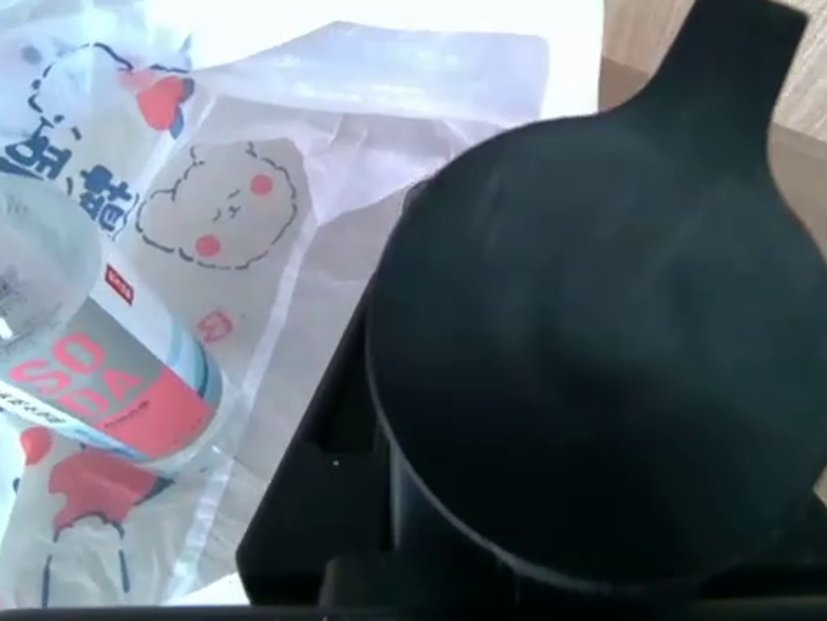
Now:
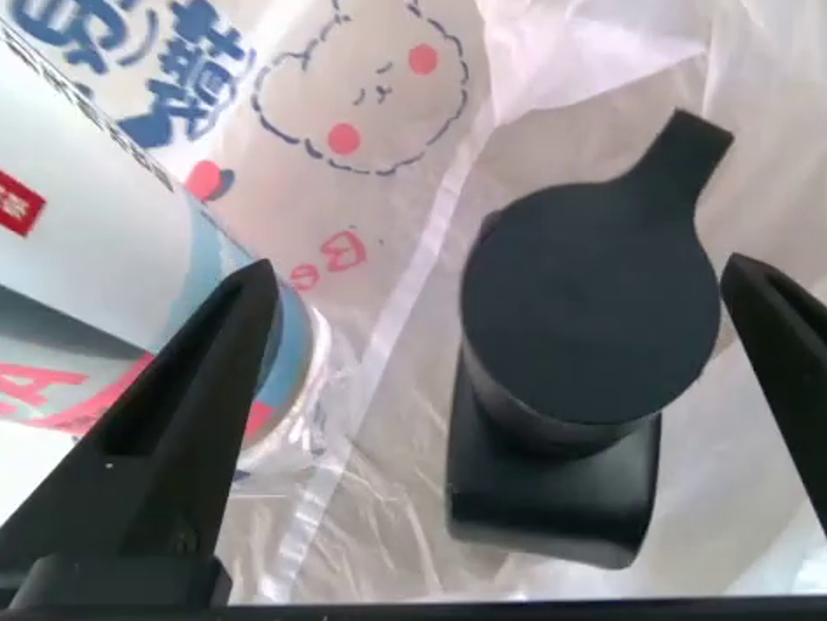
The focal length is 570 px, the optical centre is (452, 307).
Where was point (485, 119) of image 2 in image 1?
[310, 222]
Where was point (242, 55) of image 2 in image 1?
[130, 197]
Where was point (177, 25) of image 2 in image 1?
[86, 184]
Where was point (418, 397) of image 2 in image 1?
[281, 424]
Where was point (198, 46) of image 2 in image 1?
[101, 195]
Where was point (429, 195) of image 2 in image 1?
[275, 279]
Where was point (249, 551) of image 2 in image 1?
[162, 545]
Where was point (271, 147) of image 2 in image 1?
[152, 256]
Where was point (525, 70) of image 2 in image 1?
[334, 186]
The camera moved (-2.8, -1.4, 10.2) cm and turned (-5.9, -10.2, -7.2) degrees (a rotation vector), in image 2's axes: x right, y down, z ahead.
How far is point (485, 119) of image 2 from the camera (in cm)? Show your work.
Same point in image 1: (310, 222)
Lens distortion: small
Corrected for the turn = (310, 222) rotated by (5.9, 10.2, 7.2) degrees = (427, 153)
Shift in x = 427 - 485 = -58 px
Pixels from centre = 427 - 452 = -25 px
Depth = (focal length × move right - pixels from centre × move ahead) / shift = (570 × (-2.8) - (-25) × 10.2) / (-58) = (-1596 - (-255)) / (-58) = -1341 / (-58) = 23.1 cm
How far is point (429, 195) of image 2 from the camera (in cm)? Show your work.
Same point in image 1: (275, 279)
Lens distortion: small
Corrected for the turn = (275, 279) rotated by (5.9, 10.2, 7.2) degrees = (388, 207)
Shift in x = 388 - 429 = -41 px
Pixels from centre = 388 - 452 = -64 px
Depth = (focal length × move right - pixels from centre × move ahead) / shift = (570 × (-2.8) - (-64) × 10.2) / (-41) = (-1596 - (-652.8)) / (-41) = -943.2 / (-41) = 23.0 cm
